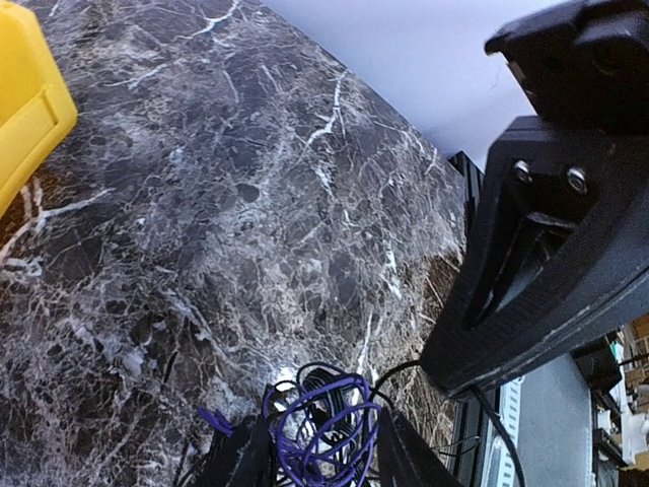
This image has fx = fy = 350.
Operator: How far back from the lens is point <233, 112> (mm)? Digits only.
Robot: 260
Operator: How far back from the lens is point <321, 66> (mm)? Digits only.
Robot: 383
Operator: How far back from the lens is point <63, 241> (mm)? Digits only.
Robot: 147
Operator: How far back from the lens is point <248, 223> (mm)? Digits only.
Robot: 224
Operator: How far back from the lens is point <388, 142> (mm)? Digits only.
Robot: 388
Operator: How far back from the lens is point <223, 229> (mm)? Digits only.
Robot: 210
